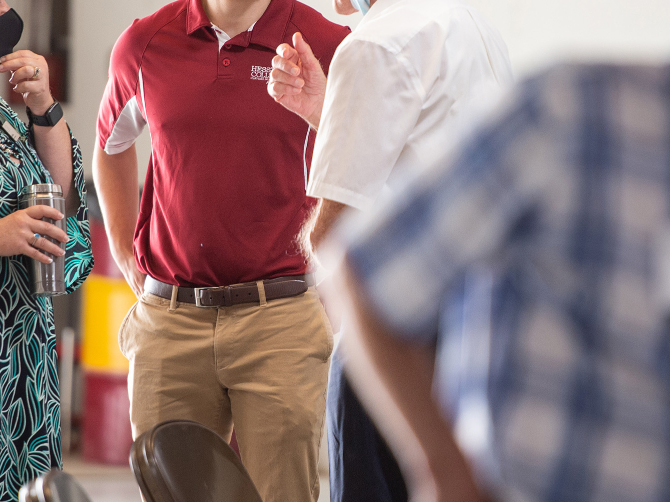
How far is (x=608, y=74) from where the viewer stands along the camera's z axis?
2.26 metres

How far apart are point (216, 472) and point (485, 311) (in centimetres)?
180

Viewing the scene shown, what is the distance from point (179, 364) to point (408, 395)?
3625 millimetres

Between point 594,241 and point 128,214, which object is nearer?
point 594,241

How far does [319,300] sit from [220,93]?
49 centimetres

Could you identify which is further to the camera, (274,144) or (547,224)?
(274,144)

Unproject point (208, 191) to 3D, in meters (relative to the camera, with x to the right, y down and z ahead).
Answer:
(-0.26, -0.12, 5.80)

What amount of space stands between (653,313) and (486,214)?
154 millimetres

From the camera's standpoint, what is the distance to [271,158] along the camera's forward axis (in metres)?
5.84

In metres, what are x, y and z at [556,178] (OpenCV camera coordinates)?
(0.17, -0.06, 2.21)

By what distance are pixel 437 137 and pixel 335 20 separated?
7.80 meters

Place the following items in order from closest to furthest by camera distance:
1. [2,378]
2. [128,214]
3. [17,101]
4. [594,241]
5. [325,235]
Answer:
[594,241] < [325,235] < [2,378] < [128,214] < [17,101]

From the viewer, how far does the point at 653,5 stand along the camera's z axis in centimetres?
961

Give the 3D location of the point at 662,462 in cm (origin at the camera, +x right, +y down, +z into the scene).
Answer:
(26, 17, 224)

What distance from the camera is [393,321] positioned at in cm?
226

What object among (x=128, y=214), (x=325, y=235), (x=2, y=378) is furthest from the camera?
(x=128, y=214)

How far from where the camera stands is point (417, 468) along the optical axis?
2.33 m

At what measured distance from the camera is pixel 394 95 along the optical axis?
4.36 meters

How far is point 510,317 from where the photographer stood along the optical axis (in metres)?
2.29

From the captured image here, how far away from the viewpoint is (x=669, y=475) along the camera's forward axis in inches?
88.1

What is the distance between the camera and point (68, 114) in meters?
14.2

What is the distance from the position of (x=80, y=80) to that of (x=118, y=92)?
798 cm
